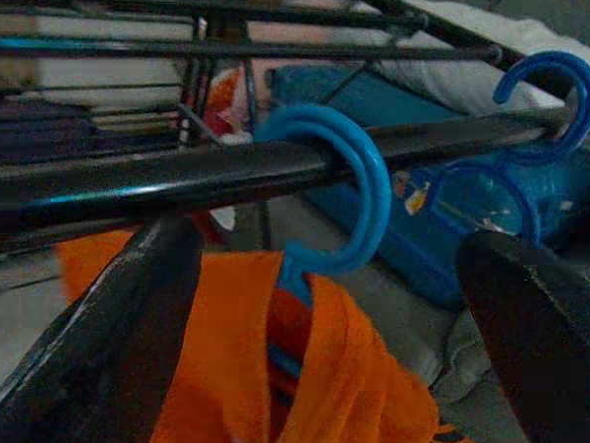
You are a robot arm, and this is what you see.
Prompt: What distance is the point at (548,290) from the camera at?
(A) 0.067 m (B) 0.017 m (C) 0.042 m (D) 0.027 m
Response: A

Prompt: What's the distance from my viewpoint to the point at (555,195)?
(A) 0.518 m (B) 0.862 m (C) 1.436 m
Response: A

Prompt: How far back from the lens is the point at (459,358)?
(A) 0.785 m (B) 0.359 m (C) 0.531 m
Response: C

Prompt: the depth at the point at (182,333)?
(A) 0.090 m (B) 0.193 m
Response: A

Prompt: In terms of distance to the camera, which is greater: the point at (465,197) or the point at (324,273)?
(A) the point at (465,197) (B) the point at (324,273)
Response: A

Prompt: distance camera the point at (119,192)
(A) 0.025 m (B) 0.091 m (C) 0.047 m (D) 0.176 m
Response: B

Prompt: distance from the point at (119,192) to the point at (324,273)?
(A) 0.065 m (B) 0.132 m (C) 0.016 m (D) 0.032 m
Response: A

